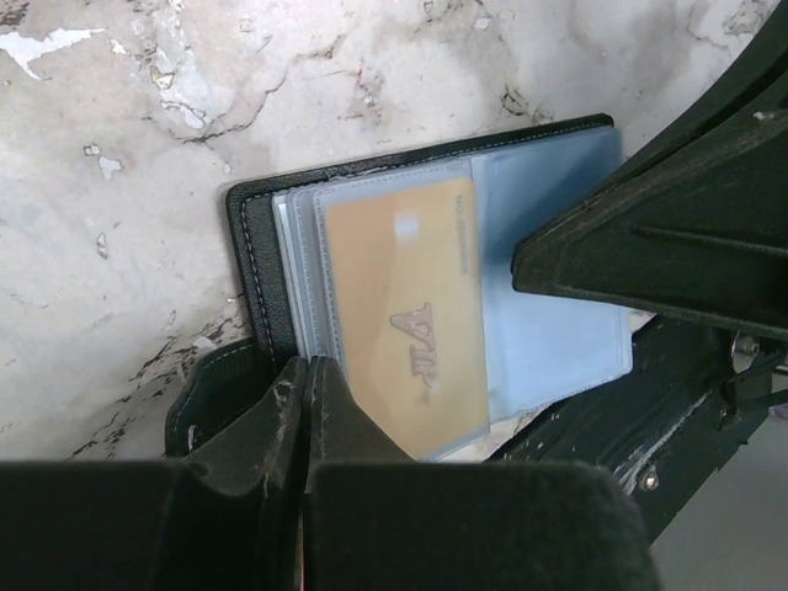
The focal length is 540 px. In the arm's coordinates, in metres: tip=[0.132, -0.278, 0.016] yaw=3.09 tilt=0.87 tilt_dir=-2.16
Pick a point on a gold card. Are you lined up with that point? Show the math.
Gold card: at (404, 233)
Where the gripper would land if lowered vertically: (299, 362)
Error right in the image ≈ 0.029 m
Error up in the image ≈ 0.037 m
Image right, in the arm's axes = (cos(yaw), sin(yaw)) = (cos(3.09), sin(3.09)) = (-0.999, 0.052)
Image up, in the arm's axes = (-sin(yaw), cos(yaw)) = (-0.052, -0.999)
Move = error right · image right + error up · image up = 0.029 · (-0.999, 0.052) + 0.037 · (-0.052, -0.999) = (-0.031, -0.035) m
Goal = tip + move = (0.132, -0.278) + (-0.031, -0.035) = (0.101, -0.313) m
Distance to move = √((-0.031)² + (-0.035)²) = 0.047 m
Lined up (within 0.02 m)? 0.047 ≥ 0.02, so no
